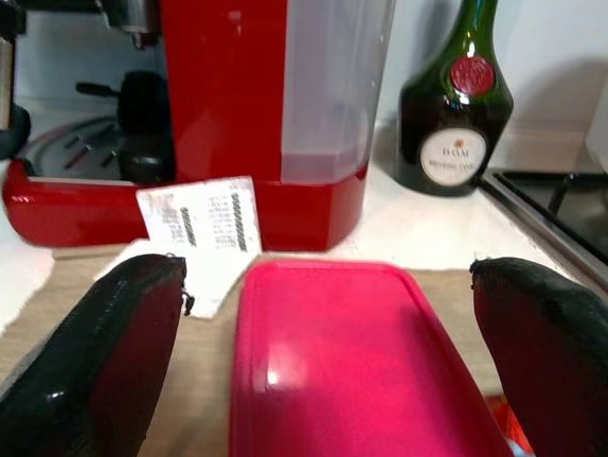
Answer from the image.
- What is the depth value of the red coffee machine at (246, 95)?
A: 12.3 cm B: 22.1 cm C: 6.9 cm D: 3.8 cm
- B
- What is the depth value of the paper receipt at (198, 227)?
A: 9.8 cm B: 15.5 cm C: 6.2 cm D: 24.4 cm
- D
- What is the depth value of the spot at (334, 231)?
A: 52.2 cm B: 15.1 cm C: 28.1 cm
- C
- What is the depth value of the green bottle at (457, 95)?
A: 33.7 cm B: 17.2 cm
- A
